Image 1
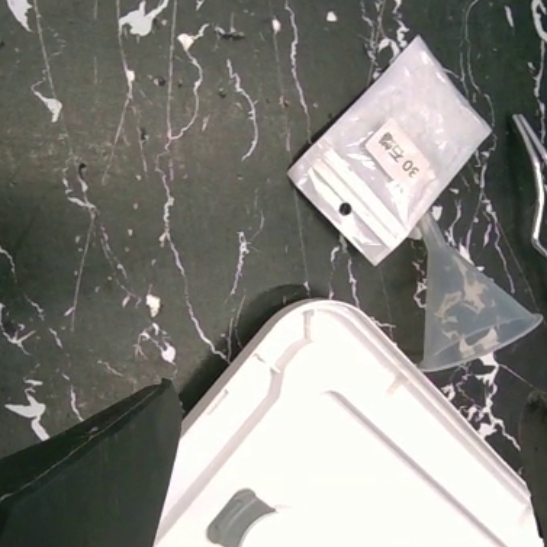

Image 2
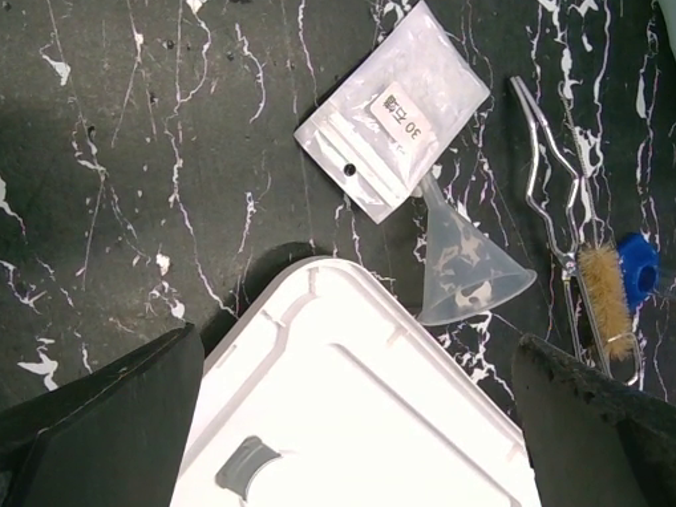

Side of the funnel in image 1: right.
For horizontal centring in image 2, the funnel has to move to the left.
